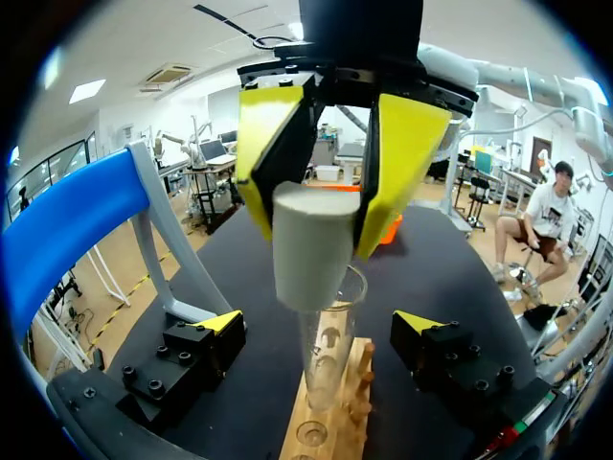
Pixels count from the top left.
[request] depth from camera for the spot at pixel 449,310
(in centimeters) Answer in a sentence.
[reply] Measured from the camera, the spot at pixel 449,310 is 27.0 cm away.
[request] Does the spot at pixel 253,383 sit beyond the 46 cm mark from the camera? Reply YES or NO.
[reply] NO
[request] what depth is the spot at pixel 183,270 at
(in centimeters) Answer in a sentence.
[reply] The distance from the camera to the spot at pixel 183,270 is 37.2 cm.
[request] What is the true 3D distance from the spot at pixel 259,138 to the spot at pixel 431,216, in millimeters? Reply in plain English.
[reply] Straight-line distance, the spot at pixel 259,138 to the spot at pixel 431,216: 639 mm.
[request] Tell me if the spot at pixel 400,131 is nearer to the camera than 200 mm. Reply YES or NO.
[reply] YES
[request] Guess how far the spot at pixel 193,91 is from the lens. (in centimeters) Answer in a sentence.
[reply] The estimated depth of the spot at pixel 193,91 from the camera is 346.2 cm.
